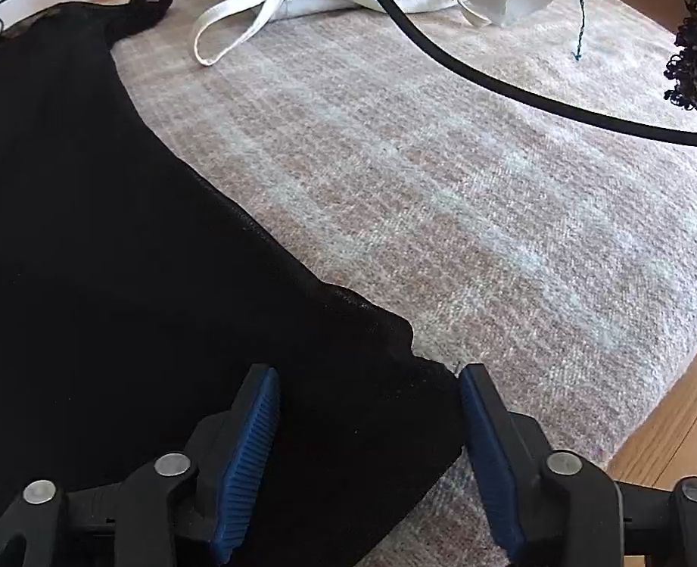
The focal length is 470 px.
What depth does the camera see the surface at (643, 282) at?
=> About 5.5 inches.
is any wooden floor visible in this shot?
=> Yes, some wooden floor shows at the lower right.
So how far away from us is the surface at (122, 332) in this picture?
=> About 4.7 inches.
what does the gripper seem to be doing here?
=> It seems to be handling a piece of black fabric, perhaps to fold or straighten it.
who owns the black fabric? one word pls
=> Unknown
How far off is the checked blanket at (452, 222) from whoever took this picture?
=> About 6.1 inches.
